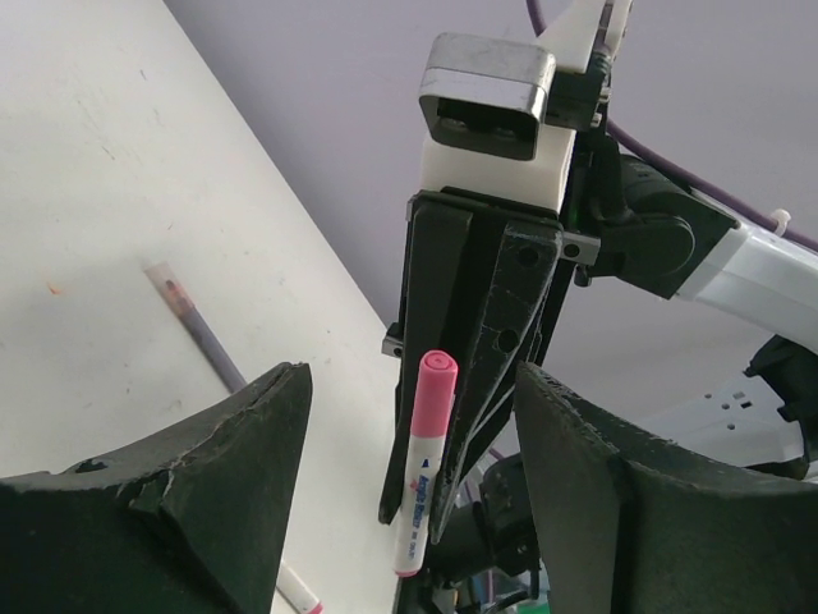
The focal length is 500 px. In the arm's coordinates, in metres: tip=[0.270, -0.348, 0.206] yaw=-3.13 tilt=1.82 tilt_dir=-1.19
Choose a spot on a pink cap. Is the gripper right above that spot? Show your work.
Pink cap: at (439, 367)
Spot straight below the gripper: (24, 603)
Offset right in the picture ~ 0.008 m
Offset up in the picture ~ 0.008 m
Picture right, in the arm's axes = (cos(yaw), sin(yaw)) = (cos(-3.13), sin(-3.13)) = (-1.000, -0.012)
Picture up, in the arm's axes = (-sin(yaw), cos(yaw)) = (0.012, -1.000)
Move = offset right * picture right + offset up * picture up = 0.008 * (-1.000, -0.012) + 0.008 * (0.012, -1.000) = (-0.008, -0.008) m
Target = tip + move = (0.270, -0.348) + (-0.008, -0.008) = (0.262, -0.356) m
Distance to move = sqrt((-0.008)**2 + (-0.008)**2) = 0.011 m
Lined up (within 0.02 m)? 0.011 < 0.02, so yes
